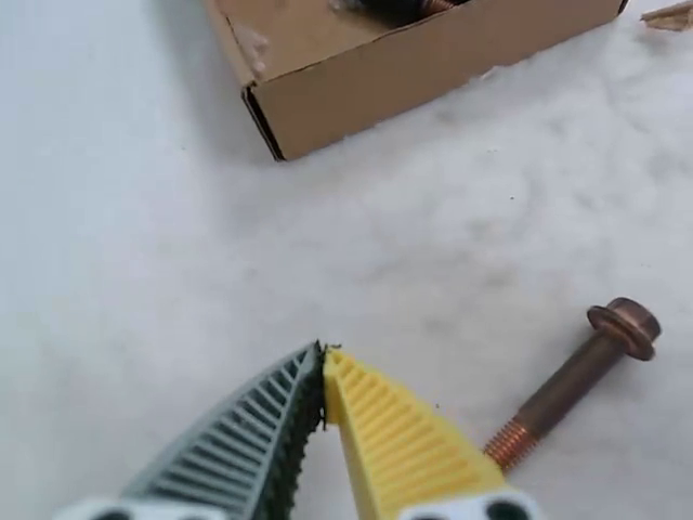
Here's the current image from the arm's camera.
Along the viewing direction, how far away is the spot at <665, 373>? Report lengths in centimetres. Just the number.
Answer: 15.3
Which of the spot at <522, 283> and the spot at <645, 354> is at the front, depth-wise?
Answer: spot at <645, 354>
What is the distance between the camera and the copper bolt @ <573, 376>? Report lengths in centimetres. Just the number.
Answer: 15.1
what depth is the spot at <406, 138> at
Report lengths in centimetres. Just the number.
Answer: 20.5
What's the camera's distance to the spot at <540, 196>? Report lengths in centimetres. Just the number.
Answer: 18.4
What distance separates the spot at <152, 371> from the camera? Report lengths in centimetres. Just the number.
Answer: 18.3
How far away does the spot at <635, 212> sit from the point where this was shot? Report lengths in centimetres. Just the number.
Answer: 17.5
